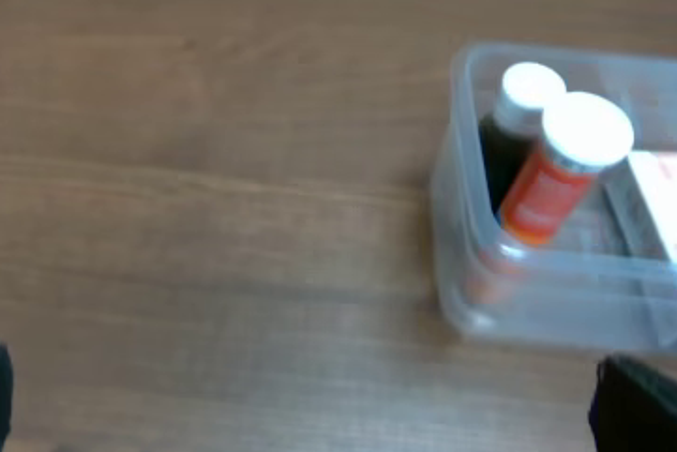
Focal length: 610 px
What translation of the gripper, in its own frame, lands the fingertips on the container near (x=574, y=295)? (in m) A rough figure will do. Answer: 0.12 metres right, 0.10 metres down and 0.15 metres forward
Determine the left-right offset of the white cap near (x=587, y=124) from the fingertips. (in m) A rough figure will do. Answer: 0.11 metres right
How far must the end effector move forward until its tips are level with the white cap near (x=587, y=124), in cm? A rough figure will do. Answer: 14 centimetres
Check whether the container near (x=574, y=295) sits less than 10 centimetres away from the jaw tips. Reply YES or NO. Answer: NO
